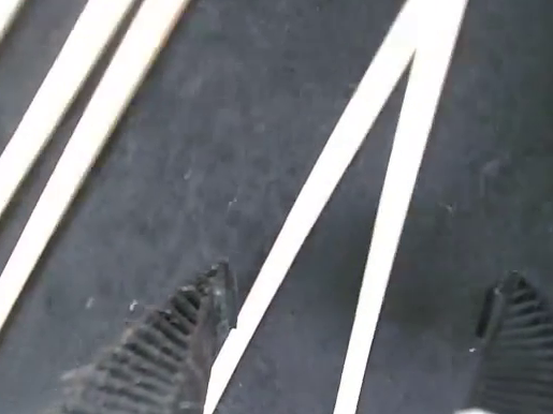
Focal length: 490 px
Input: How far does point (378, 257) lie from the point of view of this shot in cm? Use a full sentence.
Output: The camera is separated from point (378, 257) by 14 cm.
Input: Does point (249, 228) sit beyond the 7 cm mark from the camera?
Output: Yes.
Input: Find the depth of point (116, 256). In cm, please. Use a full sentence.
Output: From where the picture was taken, point (116, 256) is about 13 cm away.
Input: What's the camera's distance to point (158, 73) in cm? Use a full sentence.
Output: Point (158, 73) lies at roughly 12 cm from the camera.
